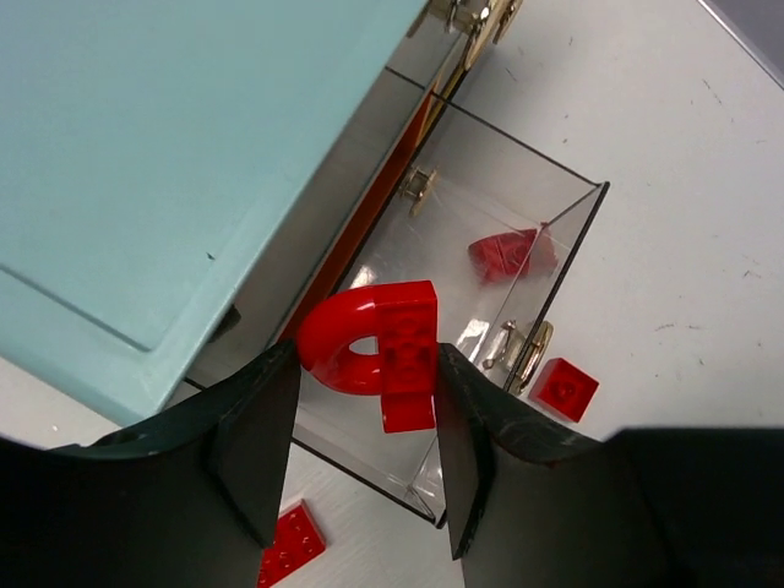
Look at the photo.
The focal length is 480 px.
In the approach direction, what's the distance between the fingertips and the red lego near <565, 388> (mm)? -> It's 78 millimetres.
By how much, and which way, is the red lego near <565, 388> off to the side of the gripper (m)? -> From here, 0.129 metres to the right.
